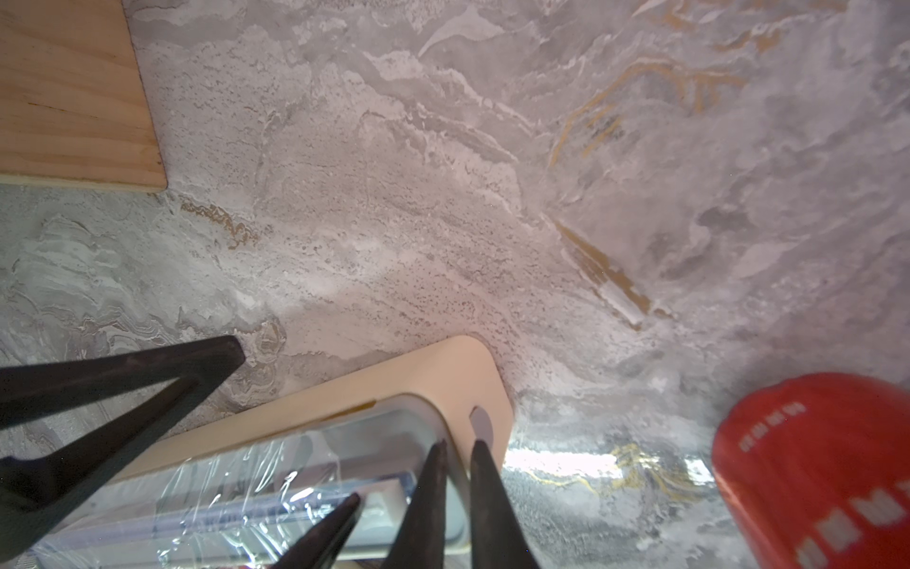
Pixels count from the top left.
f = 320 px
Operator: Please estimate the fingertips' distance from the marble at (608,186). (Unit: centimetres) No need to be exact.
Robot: 11 cm
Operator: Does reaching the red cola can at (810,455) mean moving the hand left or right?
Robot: right
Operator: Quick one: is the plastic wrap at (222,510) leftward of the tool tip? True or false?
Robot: true
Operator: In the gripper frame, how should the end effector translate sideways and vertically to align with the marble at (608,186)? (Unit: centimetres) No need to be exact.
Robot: right: 6 cm / up: 6 cm
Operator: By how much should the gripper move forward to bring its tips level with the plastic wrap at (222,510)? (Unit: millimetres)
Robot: 13 mm
